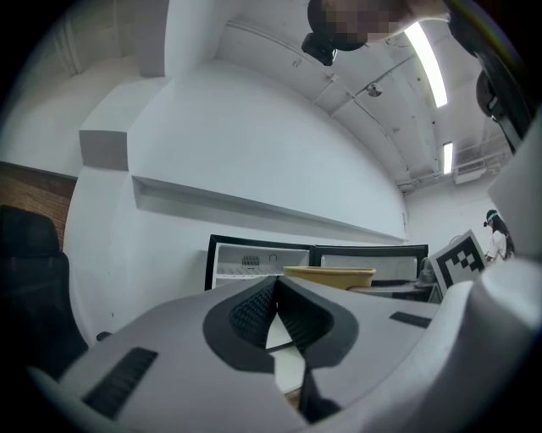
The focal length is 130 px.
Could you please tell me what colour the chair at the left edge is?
Black
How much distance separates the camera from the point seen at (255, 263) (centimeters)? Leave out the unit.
61.5
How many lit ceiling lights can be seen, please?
Two
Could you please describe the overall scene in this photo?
This is a wide, fisheye view of an indoor room with white walls and exposed pipework on the ceiling, with a gripper's dark jaws in the foreground. Beyond the jaws are dark-rimmed, pale open containers and a yellowish object, with a black-and-white patterned marker to the right. A dark chair is at the left edge, and people are partly visible at the top and far right.
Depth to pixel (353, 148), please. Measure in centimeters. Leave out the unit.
142.1
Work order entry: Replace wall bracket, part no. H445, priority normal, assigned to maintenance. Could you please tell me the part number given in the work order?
H445
